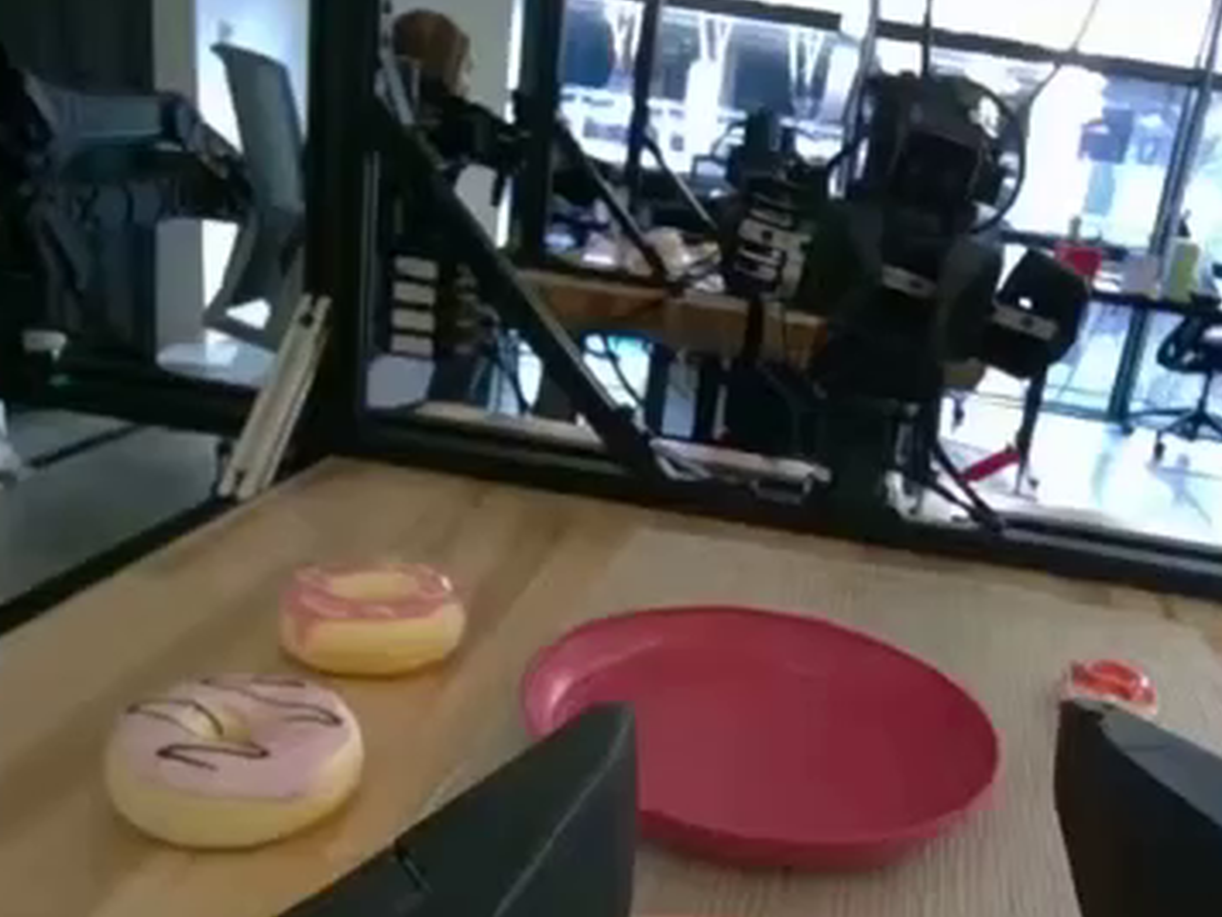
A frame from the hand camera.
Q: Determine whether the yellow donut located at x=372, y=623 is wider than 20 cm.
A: No
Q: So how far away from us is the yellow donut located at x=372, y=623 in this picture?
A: Roughly 18.9 in.
